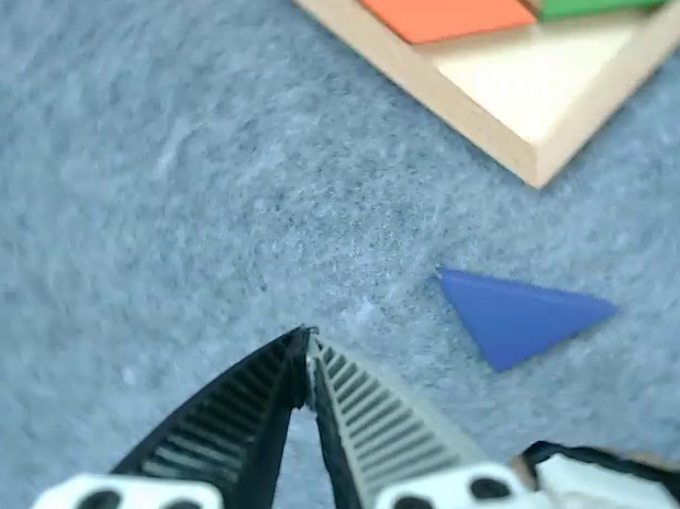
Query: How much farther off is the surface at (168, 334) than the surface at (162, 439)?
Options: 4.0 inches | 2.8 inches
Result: 4.0 inches
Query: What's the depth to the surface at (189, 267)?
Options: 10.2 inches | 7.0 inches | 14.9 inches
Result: 7.0 inches
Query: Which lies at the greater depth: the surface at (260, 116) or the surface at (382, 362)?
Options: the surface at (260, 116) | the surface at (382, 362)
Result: the surface at (382, 362)
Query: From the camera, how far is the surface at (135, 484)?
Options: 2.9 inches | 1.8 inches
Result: 2.9 inches
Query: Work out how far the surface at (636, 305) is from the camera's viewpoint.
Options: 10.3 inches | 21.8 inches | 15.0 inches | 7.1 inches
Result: 7.1 inches
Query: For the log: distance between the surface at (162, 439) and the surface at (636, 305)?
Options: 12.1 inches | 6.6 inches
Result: 6.6 inches
